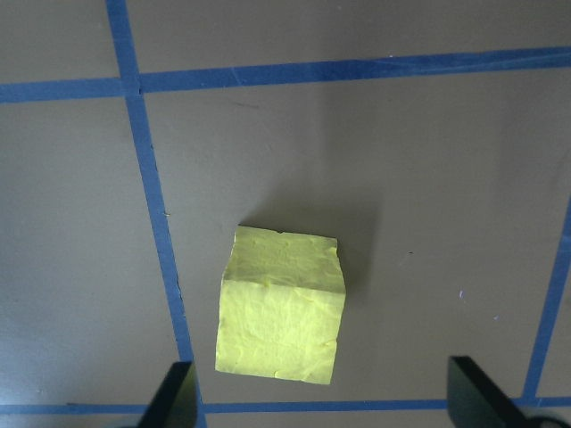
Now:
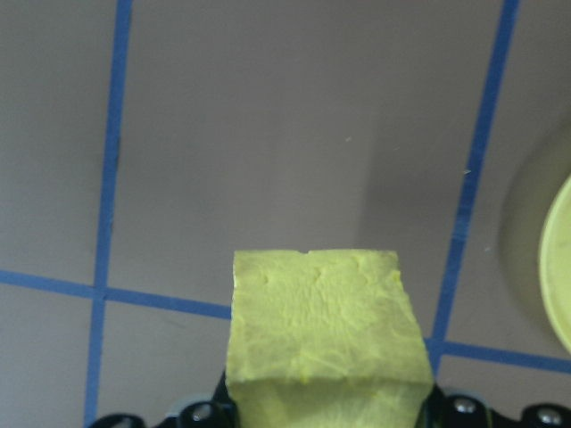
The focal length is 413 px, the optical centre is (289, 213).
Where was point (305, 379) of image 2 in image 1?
moved
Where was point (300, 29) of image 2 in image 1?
out of view
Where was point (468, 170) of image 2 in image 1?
out of view
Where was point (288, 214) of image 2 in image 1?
out of view
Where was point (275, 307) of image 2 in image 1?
moved
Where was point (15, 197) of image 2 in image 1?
out of view
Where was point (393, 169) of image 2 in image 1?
out of view
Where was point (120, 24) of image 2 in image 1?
out of view
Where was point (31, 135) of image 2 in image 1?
out of view
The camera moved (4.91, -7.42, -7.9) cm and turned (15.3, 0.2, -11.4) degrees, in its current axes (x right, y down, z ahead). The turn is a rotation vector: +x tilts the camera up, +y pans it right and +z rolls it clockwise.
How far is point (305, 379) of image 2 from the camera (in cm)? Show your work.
Same point in image 1: it moved, so can't triangulate
Depth ≈ 11.8 cm
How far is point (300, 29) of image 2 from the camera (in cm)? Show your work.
Same point in image 1: out of view, so can't triangulate
Depth ≈ 25.8 cm
